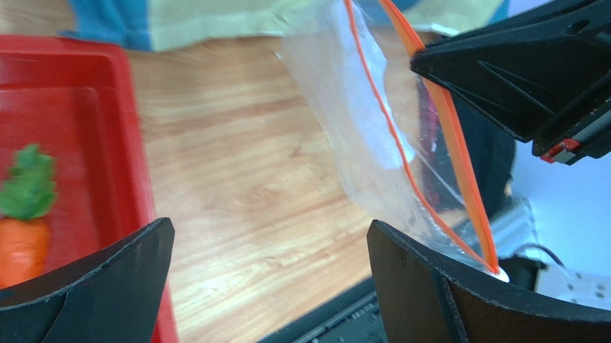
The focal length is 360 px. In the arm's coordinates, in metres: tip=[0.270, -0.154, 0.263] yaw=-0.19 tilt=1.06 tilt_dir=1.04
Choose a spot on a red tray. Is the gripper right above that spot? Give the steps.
Red tray: pixel (9, 90)
Spot straight below the gripper: (140, 218)
Error right in the image ≈ -0.116 m
Error up in the image ≈ 0.110 m
Image right, in the arm's axes = (cos(yaw), sin(yaw)) = (cos(-0.19), sin(-0.19)) = (0.982, -0.189)
Image up, in the arm's axes = (-sin(yaw), cos(yaw)) = (0.189, 0.982)
Move = error right · image right + error up · image up = -0.116 · (0.982, -0.189) + 0.110 · (0.189, 0.982) = (-0.093, 0.130) m
New position = tip + move = (0.270, -0.154) + (-0.093, 0.130) = (0.177, -0.024) m
Distance to move = √((-0.093)² + 0.130²) = 0.160 m
Lined up (within 0.02 m)? 0.160 ≥ 0.02, so no
